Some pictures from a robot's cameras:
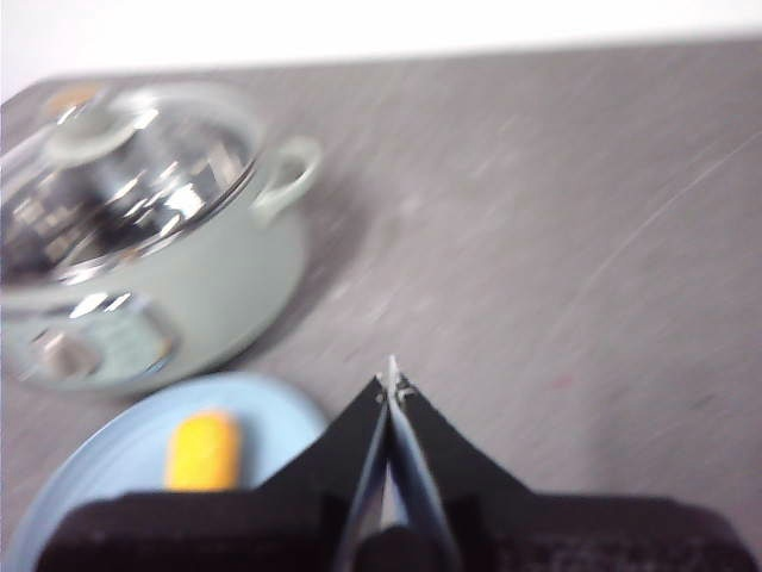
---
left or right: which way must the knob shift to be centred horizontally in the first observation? Right
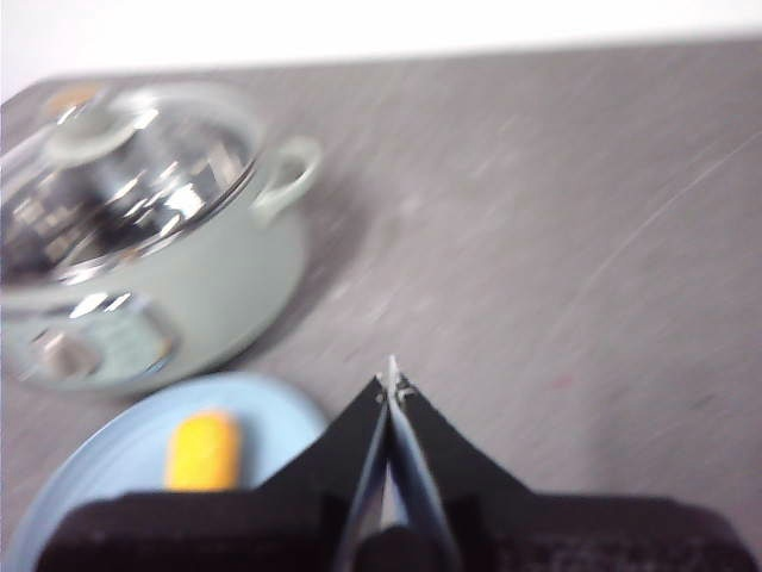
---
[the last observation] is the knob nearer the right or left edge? Left
